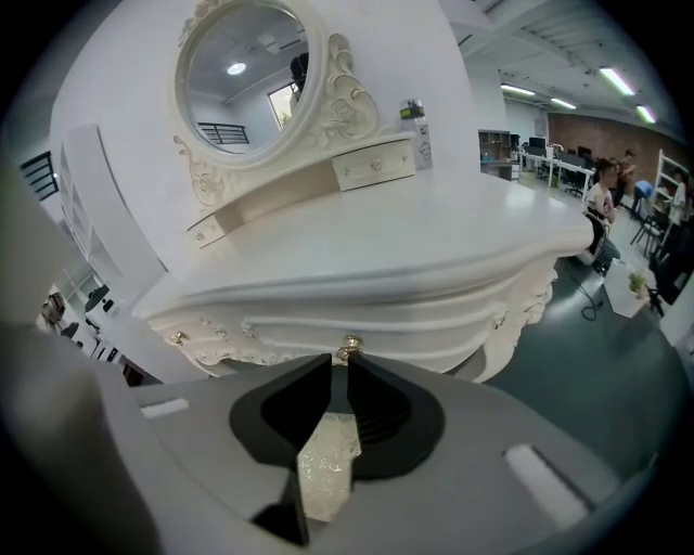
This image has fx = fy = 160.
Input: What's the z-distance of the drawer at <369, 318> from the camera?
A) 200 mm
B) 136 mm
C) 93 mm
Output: B) 136 mm
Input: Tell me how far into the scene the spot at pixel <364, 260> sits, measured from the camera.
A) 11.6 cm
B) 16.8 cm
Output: A) 11.6 cm
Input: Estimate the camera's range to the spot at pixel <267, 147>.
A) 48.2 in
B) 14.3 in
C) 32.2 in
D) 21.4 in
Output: B) 14.3 in
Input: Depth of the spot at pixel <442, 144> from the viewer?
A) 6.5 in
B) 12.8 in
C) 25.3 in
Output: B) 12.8 in
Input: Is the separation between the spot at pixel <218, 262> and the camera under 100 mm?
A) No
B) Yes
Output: A) No
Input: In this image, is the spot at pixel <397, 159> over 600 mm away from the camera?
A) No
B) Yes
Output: A) No
